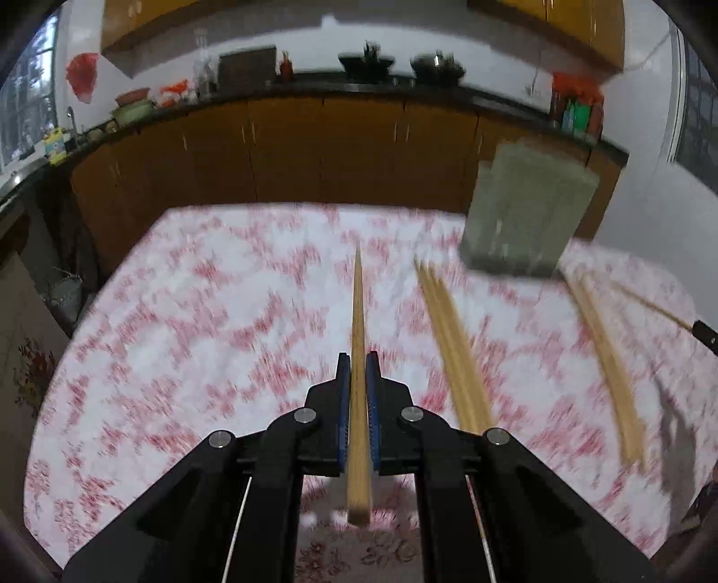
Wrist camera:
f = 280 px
**What's the distance between the pale green slotted holder located at [530, 210] and pixel [227, 311] (cm)? A rough figure will do.**
31 centimeters

**Out of pixel [142, 441] and the holder run brown cabinets located at [323, 148], which is closer in?**
pixel [142, 441]

**ok so pixel [221, 126] and the pale green slotted holder located at [530, 210], which one is further away from the camera in this shot**
pixel [221, 126]

**Pixel [521, 213] or pixel [203, 142]: which one is farther away from the camera?**
pixel [203, 142]

**I need to know: is pixel [227, 311] over 51 centimeters from the camera?**
no

**Depth of pixel [501, 199] from the viewer (cm)? A rough figure will do.**
23 centimeters

**is pixel [293, 213] closer than 20 centimeters to the camera**
no

**Not the pixel distance, the real one: how far is the holder run brown cabinets located at [323, 148] from pixel [142, 441] (cm)? A rough figure will do.**
138 centimeters

